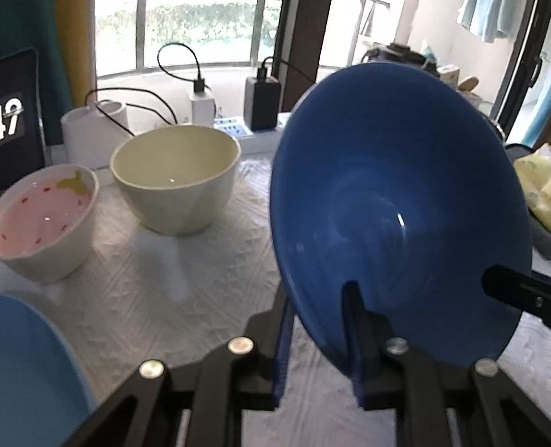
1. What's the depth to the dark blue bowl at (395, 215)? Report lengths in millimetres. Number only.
186
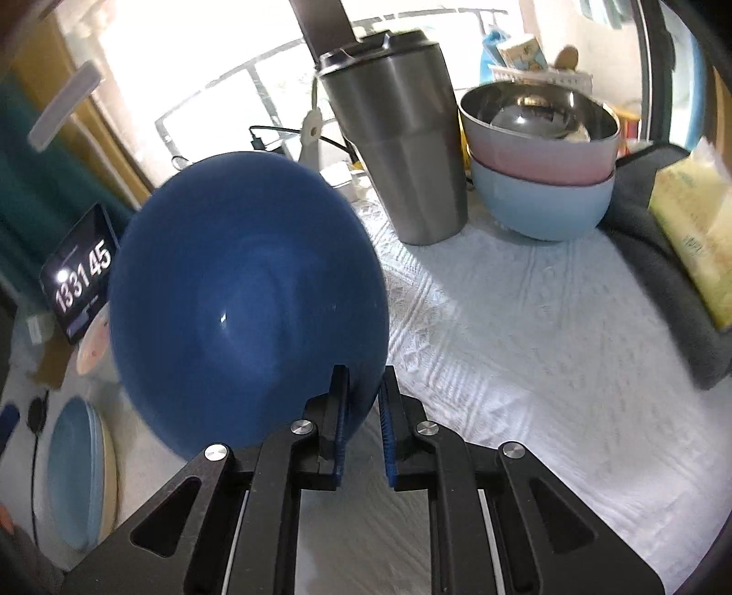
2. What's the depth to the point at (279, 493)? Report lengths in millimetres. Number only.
51
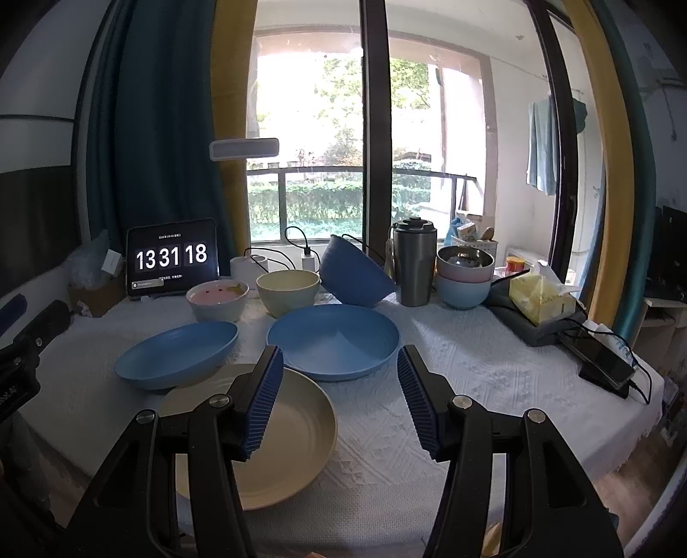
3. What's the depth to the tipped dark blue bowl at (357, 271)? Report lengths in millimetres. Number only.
441
